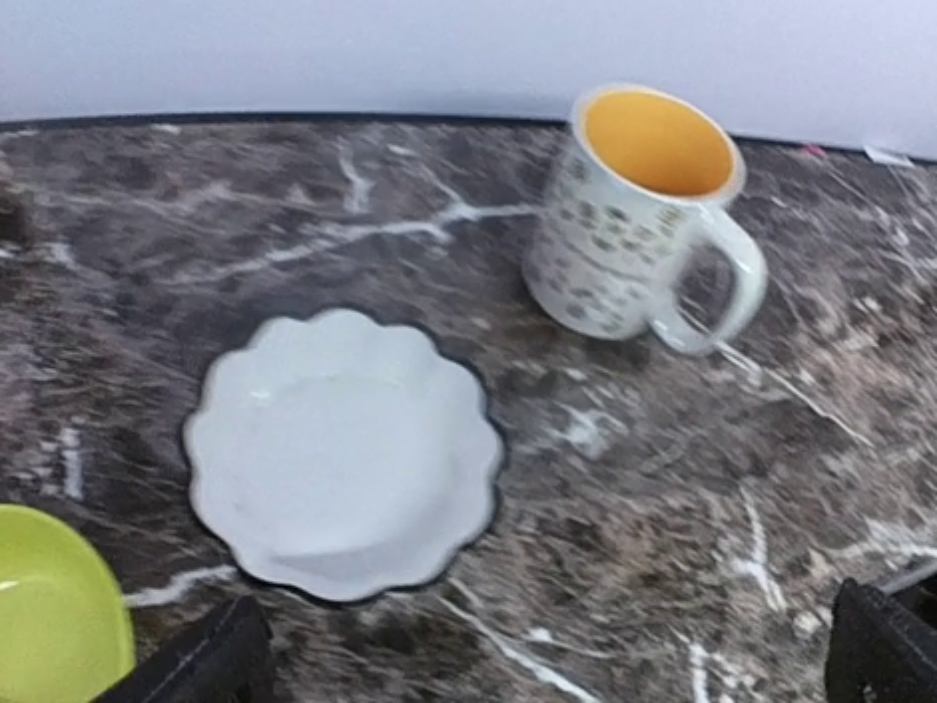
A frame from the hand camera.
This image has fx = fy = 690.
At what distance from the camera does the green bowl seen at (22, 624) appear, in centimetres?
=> 20.9 cm
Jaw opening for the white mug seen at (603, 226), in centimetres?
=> 11.1 cm
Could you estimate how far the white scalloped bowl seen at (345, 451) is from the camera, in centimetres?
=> 30.7 cm
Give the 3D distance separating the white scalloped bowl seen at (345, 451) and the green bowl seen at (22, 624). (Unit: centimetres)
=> 17.6 cm
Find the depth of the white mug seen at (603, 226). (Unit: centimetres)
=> 32.3 cm
